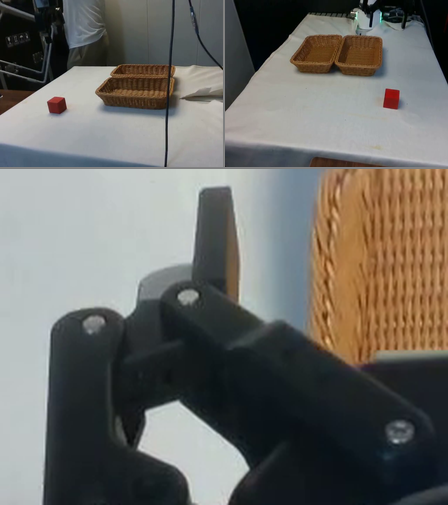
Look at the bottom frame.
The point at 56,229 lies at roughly 58.8 cm from the camera.
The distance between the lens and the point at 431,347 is 63.9 cm.
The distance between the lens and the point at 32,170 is 56.2 cm.
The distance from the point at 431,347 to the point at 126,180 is 21.2 cm.
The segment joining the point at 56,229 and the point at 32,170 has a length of 3.9 cm.
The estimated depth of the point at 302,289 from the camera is 61.9 cm.
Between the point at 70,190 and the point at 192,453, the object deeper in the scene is the point at 192,453.
